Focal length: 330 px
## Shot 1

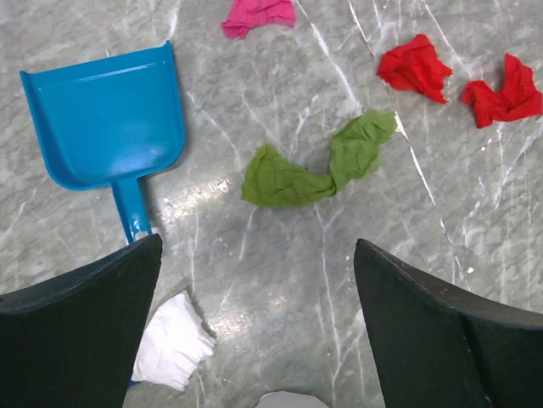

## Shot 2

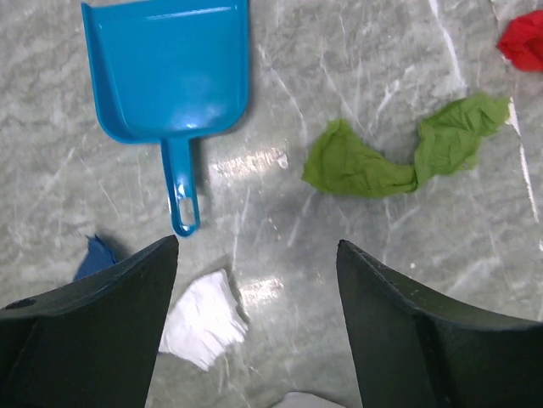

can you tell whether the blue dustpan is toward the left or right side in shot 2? Left
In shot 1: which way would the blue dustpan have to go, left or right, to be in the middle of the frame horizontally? Right
